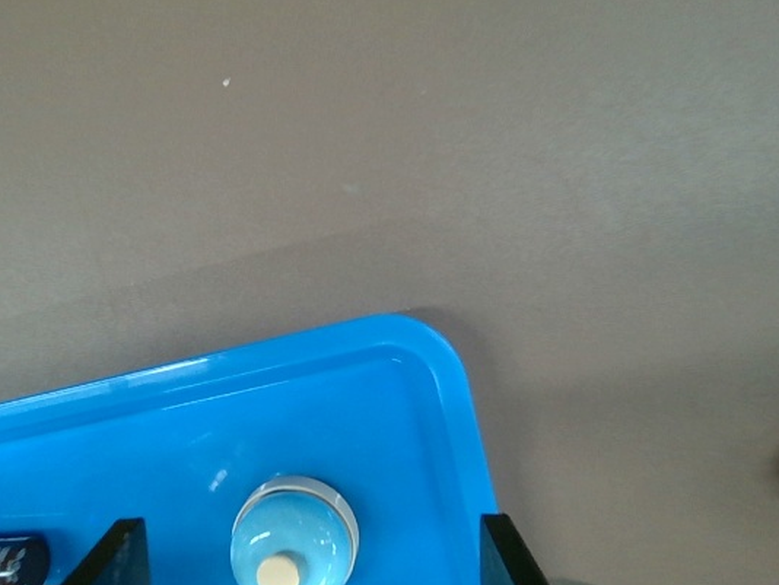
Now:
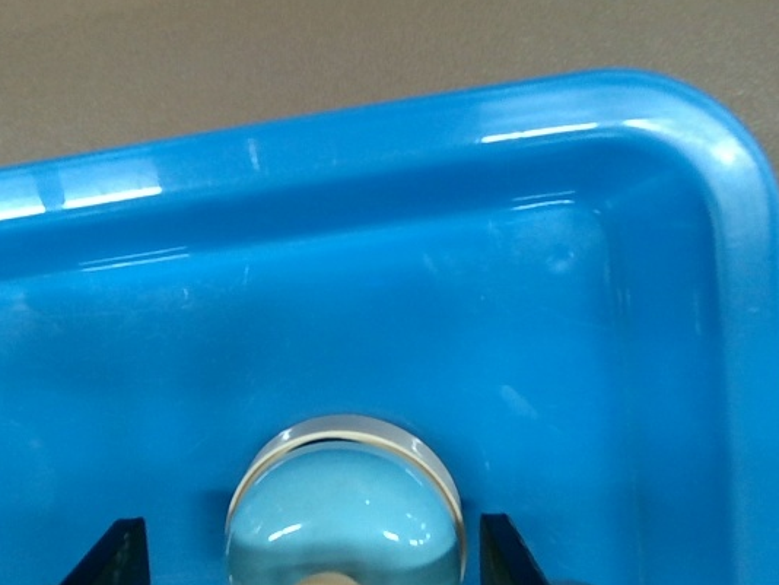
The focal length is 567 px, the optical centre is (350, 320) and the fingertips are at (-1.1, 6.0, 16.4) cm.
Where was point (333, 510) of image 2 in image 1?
[281, 526]
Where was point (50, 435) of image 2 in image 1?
[140, 493]
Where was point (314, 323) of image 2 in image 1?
[271, 428]
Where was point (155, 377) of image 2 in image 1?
[190, 462]
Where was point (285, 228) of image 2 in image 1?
[252, 385]
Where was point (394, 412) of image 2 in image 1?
[317, 472]
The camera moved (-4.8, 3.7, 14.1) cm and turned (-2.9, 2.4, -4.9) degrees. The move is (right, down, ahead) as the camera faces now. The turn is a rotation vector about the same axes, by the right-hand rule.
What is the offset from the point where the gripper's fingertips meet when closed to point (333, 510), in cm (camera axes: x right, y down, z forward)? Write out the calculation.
In image 1: (281, 526)
Lens distortion: small
With the camera's turn undone = (281, 526) rotated by (2.9, -2.4, 4.9) degrees = (242, 488)
Disparity in x = 242 - 333 = -91 px
Pixels from centre = 242 - 350 = -108 px
Depth = (focal length * move right - pixels from centre * move ahead) / disparity = (567 * (-4.8) - (-108) * 14.1) / (-91) = (-2721.6 - (-1522.8)) / (-91) = -1198.8 / (-91) = 13.2 cm
Right of the camera = (x - centre x) * depth / focal length = (333 - 350) * 13.2 / 567 = -0.4 cm
Down from the camera = (y - centre y) * depth / focal length = (510 - 320) * 13.2 / 567 = 4.4 cm
From the fingertips = (right, down, depth) - fingertips = (-0.4, 4.4, 13.2) - (-1.1, 6.0, 16.4) = (0.7, -1.6, -3.2) cm
Between the fingers? no
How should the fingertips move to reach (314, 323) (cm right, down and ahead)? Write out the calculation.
In image 1: (271, 428)
Lens distortion: small
With the camera's turn undone = (271, 428) rotated by (2.9, -2.4, 4.9) degrees = (240, 391)
Disparity in x = 240 - 314 = -74 px
Pixels from centre = 240 - 350 = -110 px
Depth = (focal length * move right - pixels from centre * move ahead) / disparity = (567 * (-4.8) - (-110) * 14.1) / (-74) = (-2721.6 - (-1551)) / (-74) = -1170.6 / (-74) = 15.8 cm
Right of the camera = (x - centre x) * depth / focal length = (314 - 350) * 15.8 / 567 = -1.0 cm
Down from the camera = (y - centre y) * depth / focal length = (323 - 320) * 15.8 / 567 = 0.1 cm
From the fingertips = (right, down, depth) - fingertips = (-1.0, 0.1, 15.8) - (-1.1, 6.0, 16.4) = (0.1, -5.9, -0.6) cm
Between the fingers? no
